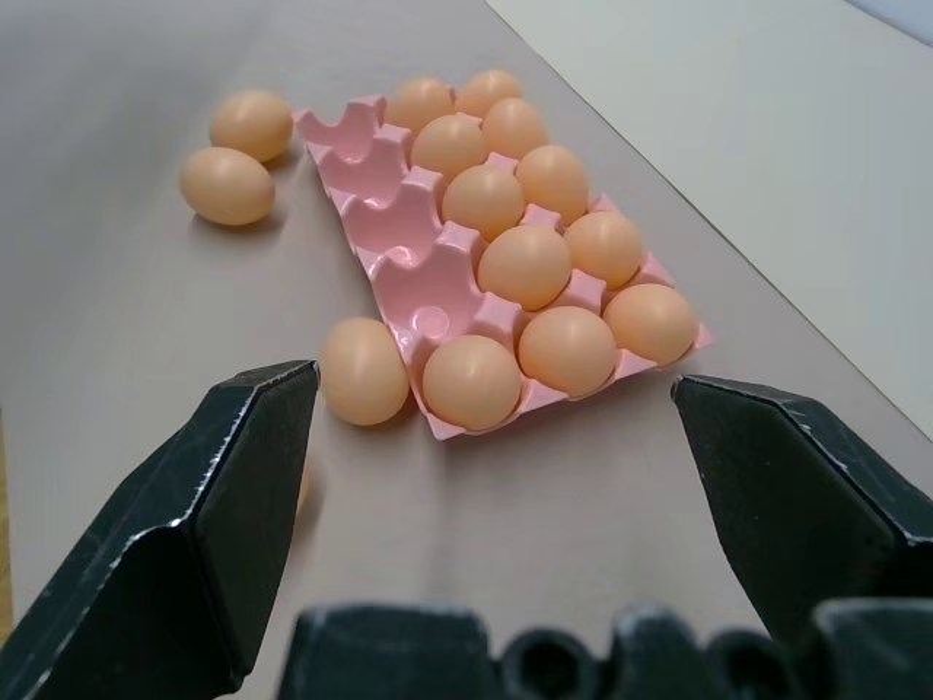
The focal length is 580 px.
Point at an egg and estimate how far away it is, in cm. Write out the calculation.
Location: (225, 183)
Opposite edges: (179, 177), (272, 196)
Size in the image = sqrt((272 - 179)^2 + (196 - 177)^2) = 95 px
Real size ≈ 4.6 cm
Depth = focal length * real size / size in the image = 580 * 4.6 / 95 = 28.1 cm
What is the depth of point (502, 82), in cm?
34.9
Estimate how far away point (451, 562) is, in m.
0.211
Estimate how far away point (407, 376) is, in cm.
23.5
